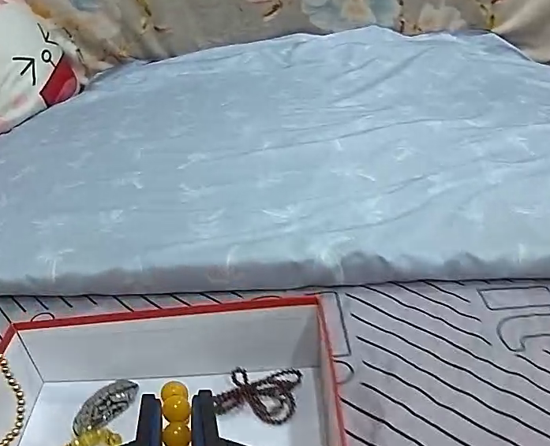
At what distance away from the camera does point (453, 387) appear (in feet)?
1.039

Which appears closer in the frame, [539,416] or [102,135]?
[539,416]

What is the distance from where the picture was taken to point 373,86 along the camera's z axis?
32.61 inches

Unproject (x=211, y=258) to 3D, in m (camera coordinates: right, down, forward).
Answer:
(-0.055, 0.030, 0.423)

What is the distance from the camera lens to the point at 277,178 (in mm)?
543

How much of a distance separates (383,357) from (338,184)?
220 millimetres

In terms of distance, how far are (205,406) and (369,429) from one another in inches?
8.71

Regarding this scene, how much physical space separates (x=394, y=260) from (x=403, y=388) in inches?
4.75

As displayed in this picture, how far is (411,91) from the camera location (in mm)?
803

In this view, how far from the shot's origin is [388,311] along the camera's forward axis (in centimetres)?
39.1

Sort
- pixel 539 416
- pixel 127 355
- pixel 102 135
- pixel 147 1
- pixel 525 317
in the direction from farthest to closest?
pixel 147 1 > pixel 102 135 > pixel 525 317 > pixel 127 355 > pixel 539 416

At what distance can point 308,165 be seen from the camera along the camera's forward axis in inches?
22.37

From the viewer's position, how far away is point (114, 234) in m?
0.474

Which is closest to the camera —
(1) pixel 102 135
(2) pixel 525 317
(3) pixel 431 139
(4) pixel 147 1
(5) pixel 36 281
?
(2) pixel 525 317

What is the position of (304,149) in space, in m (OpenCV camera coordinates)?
(0.038, -0.092, 0.608)

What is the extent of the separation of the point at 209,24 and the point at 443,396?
0.997 meters

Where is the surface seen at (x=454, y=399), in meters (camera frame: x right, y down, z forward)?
(0.128, 0.115, 0.306)

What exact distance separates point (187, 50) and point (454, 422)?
3.422ft

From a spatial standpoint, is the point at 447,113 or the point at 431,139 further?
the point at 447,113

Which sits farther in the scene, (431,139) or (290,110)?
(290,110)

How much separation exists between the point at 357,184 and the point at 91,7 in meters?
0.863

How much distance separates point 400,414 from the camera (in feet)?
0.989

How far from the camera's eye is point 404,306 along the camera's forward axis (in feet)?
1.300
